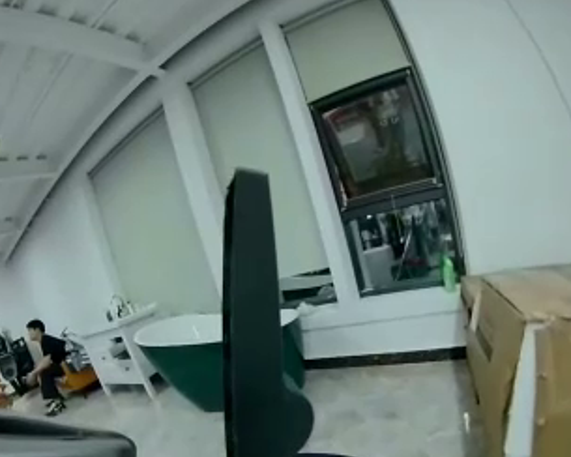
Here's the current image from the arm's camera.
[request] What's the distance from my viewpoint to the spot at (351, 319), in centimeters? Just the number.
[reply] 175.6
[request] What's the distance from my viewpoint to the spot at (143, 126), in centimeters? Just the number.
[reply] 266.6
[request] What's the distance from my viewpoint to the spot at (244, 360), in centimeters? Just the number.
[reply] 11.9
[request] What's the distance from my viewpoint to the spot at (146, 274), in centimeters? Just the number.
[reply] 273.3
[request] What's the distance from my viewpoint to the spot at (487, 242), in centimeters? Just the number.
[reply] 138.1
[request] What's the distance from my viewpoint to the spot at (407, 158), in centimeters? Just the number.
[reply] 187.9
